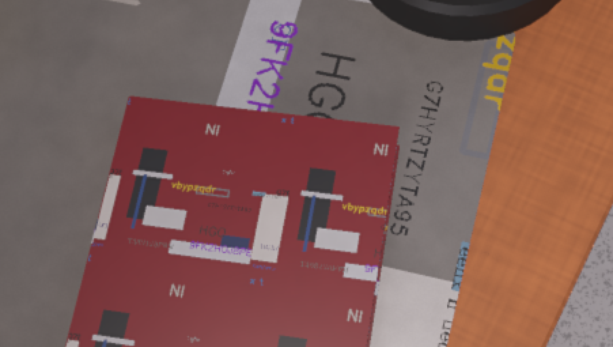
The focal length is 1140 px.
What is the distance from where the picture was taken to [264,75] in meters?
0.649

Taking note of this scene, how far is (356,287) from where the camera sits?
56.9 centimetres

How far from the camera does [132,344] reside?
0.567m

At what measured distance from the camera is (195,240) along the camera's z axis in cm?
58.7

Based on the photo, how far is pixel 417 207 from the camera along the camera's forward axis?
0.609 meters

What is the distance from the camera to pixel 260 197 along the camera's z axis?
0.593 metres

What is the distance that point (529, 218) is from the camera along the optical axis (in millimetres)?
604

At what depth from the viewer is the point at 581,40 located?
2.112 ft
